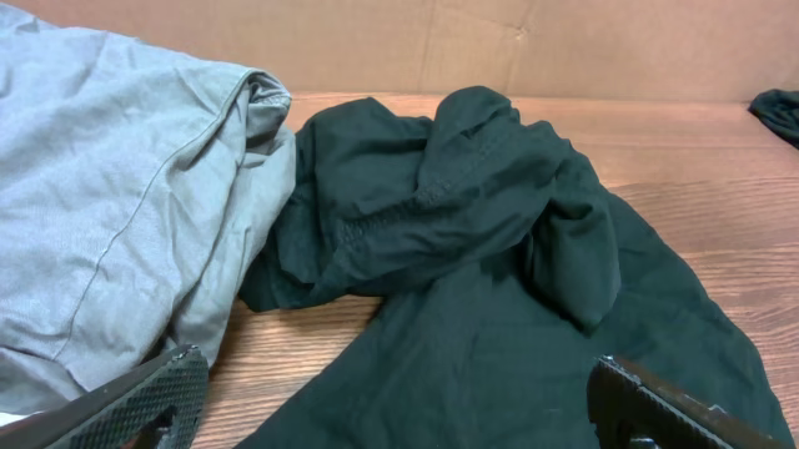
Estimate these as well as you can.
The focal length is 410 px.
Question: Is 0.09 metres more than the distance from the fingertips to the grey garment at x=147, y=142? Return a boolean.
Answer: False

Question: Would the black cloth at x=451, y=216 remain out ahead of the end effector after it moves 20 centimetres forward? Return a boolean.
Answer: False

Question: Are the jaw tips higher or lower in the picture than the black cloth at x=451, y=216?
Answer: Lower

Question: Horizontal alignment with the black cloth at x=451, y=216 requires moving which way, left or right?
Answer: Right

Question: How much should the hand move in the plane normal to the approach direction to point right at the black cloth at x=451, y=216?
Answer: 0.033 metres to the right, 0.040 metres down

